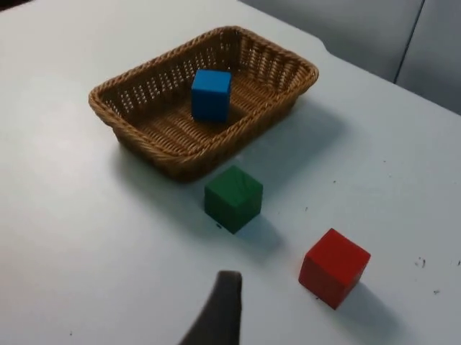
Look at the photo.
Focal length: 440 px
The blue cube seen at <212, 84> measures 5.2 centimetres across.
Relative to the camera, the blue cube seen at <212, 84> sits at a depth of 61.7 centimetres.
